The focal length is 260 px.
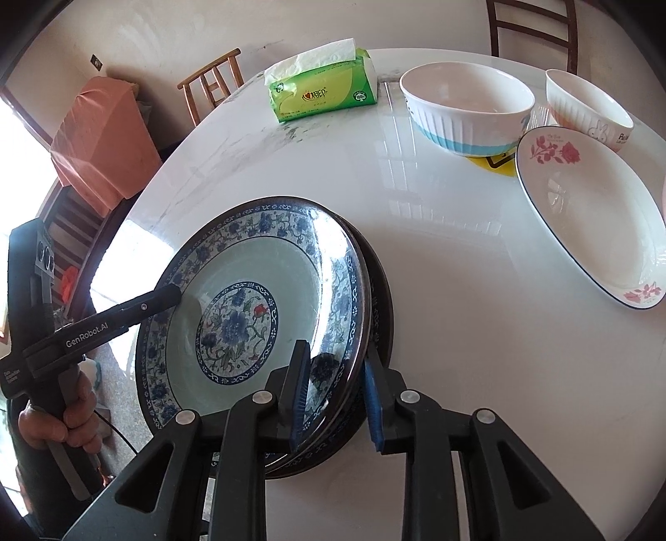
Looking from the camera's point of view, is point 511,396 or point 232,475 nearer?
point 232,475

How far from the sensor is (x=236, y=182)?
10.77 inches

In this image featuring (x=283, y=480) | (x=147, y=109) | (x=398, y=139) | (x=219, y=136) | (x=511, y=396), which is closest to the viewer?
(x=511, y=396)

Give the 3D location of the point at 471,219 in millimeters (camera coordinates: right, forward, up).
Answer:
(100, 160, 46)

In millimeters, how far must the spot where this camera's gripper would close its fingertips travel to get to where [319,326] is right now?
18

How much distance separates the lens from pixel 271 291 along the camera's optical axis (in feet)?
0.566

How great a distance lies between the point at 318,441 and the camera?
105 mm

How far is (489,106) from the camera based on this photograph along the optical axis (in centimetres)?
16.8

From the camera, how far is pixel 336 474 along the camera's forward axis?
123 mm

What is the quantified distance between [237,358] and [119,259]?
365 mm

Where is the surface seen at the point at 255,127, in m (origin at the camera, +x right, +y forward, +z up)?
(-0.117, 0.328, 0.237)

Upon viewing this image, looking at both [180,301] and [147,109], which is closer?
[180,301]

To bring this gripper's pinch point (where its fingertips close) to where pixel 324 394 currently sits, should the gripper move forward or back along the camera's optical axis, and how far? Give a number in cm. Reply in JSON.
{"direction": "back", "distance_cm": 1.8}

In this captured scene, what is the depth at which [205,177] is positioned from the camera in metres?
0.313

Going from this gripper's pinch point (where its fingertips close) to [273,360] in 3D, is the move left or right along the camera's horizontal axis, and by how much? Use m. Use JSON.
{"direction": "left", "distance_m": 0.038}

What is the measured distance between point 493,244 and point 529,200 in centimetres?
4.1

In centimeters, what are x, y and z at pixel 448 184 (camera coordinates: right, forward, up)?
(9.2, 17.8, 7.8)

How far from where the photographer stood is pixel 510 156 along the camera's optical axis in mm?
169

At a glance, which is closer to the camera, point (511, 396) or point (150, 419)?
point (511, 396)

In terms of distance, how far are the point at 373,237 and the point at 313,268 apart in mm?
52

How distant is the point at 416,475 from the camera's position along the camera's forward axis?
0.047 m

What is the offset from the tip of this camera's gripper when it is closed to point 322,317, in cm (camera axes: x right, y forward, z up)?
(-0.6, 1.0, 1.8)

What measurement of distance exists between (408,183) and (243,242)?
142 millimetres

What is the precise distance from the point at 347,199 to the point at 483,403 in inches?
7.02

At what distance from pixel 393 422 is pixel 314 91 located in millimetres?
323

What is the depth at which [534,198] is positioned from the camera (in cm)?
12.1

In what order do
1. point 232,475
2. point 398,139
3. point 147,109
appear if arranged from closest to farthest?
point 232,475
point 398,139
point 147,109
